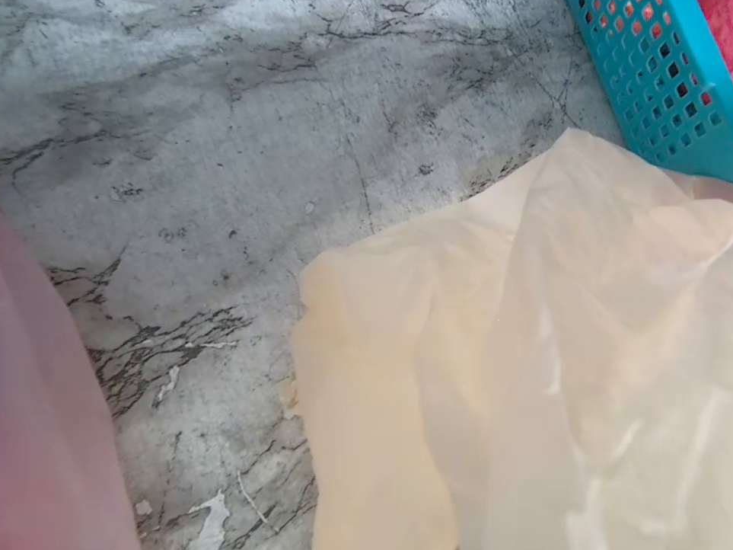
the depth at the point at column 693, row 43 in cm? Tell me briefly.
Maybe 18.8 centimetres.
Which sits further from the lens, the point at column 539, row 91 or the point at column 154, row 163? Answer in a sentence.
The point at column 539, row 91 is further away.
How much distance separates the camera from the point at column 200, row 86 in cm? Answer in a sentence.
The camera is 25.4 centimetres from the point at column 200, row 86.
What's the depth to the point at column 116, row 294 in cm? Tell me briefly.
Approximately 23.5 centimetres.
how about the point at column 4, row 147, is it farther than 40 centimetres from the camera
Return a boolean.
false
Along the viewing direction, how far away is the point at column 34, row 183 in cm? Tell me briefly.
Looks like 23.8 centimetres.
